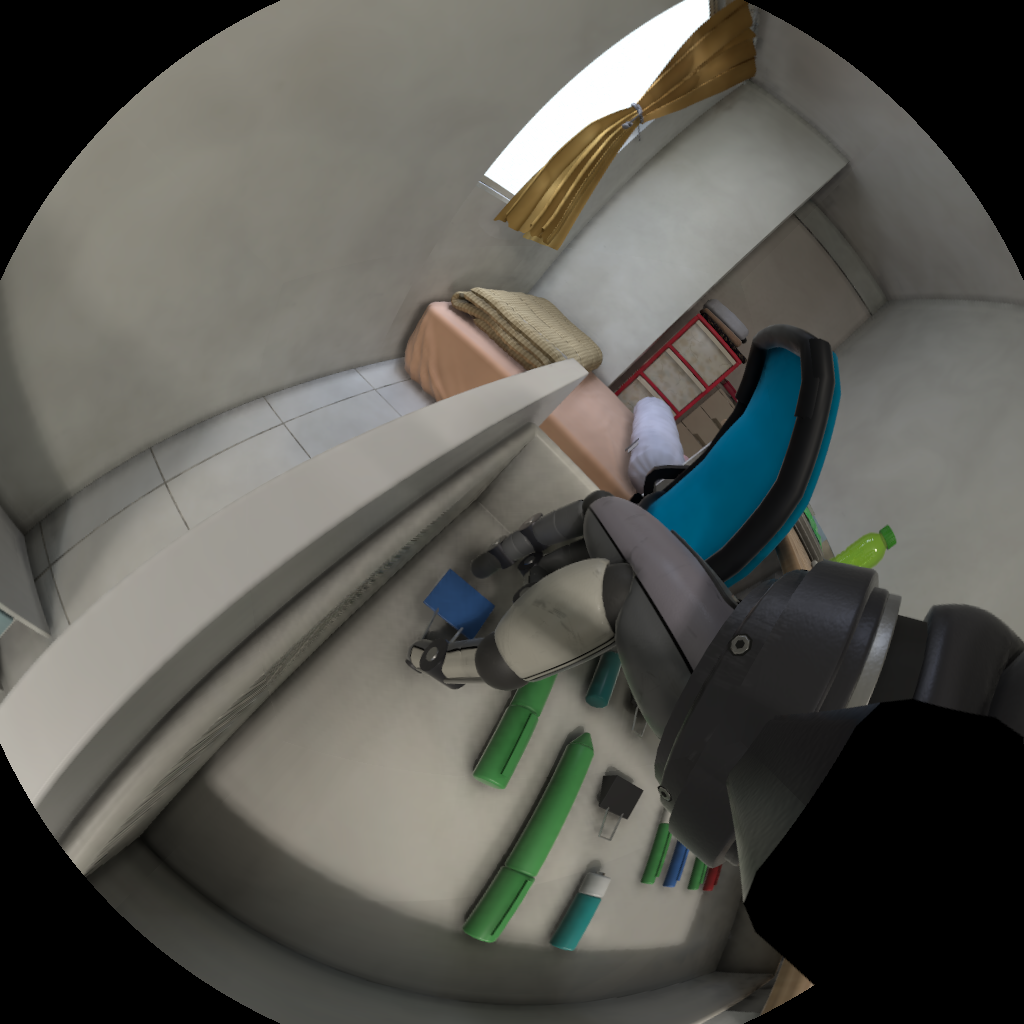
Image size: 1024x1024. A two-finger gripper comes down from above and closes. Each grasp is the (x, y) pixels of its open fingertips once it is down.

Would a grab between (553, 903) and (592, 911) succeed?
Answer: Yes

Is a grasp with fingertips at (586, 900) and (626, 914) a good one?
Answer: No

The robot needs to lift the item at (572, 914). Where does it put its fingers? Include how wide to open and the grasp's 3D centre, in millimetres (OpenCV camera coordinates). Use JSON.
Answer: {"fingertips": [[545, 959], [598, 852]], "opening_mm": 72, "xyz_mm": [31, 197, 81]}

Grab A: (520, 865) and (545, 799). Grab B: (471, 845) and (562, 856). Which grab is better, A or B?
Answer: B

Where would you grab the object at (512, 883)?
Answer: [[504, 818], [558, 844]]

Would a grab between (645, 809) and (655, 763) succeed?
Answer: No

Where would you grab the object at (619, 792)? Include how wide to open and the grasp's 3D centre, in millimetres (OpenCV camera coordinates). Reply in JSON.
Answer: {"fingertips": [[602, 831], [624, 767]], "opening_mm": 43, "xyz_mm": [57, 161, 136]}

